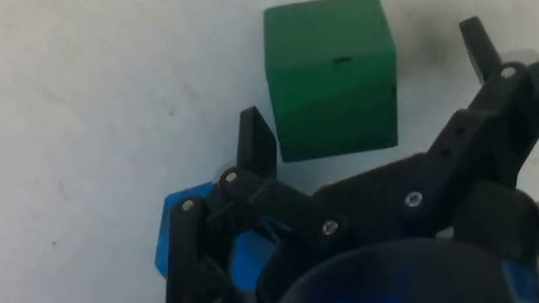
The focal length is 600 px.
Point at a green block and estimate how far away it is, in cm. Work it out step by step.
Location: (330, 73)
Edges: (268, 86), (397, 67)
Apparent size = √((397 − 268)² + (86 − 67)²) = 130 px
True size ≈ 4.9 cm
Depth = focal length × true size / apparent size = 600 × 4.9 / 130 = 22.6 cm
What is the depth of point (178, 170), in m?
0.326
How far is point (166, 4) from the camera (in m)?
0.263
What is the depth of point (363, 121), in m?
0.245
